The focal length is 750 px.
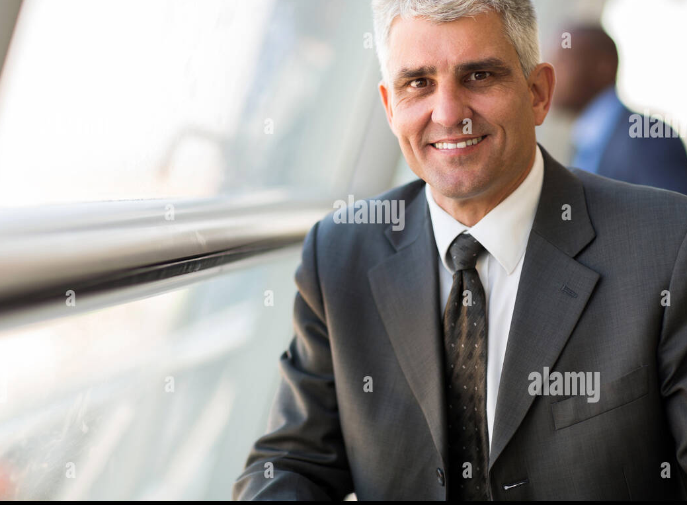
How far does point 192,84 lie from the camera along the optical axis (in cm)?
189

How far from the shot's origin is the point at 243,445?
2.47m

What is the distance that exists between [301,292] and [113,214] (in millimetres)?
451

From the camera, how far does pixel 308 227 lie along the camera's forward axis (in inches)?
85.7

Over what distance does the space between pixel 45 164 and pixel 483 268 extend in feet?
2.79

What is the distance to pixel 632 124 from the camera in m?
2.66

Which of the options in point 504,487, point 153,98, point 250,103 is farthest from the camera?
point 250,103

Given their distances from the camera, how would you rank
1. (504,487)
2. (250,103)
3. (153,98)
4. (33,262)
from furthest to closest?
(250,103)
(153,98)
(504,487)
(33,262)

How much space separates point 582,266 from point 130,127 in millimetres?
1003

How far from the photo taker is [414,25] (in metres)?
1.40

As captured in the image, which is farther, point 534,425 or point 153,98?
point 153,98

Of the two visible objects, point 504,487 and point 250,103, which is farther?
point 250,103

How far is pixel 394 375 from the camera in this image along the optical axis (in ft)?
4.86

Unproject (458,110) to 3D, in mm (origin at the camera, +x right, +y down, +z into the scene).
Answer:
(216, -267, 1400)

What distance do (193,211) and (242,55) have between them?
68 centimetres

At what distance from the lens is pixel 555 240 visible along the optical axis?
1.44 metres

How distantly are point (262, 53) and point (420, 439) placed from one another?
127cm

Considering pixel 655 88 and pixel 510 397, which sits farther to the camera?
pixel 655 88

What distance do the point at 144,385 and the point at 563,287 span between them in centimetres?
109

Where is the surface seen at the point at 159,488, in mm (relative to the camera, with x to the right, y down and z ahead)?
(-510, 655, 2102)

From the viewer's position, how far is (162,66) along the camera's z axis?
1766mm

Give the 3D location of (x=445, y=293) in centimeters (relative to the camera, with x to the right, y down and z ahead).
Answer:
(21, 8, 152)

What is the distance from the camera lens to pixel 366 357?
1.51 m
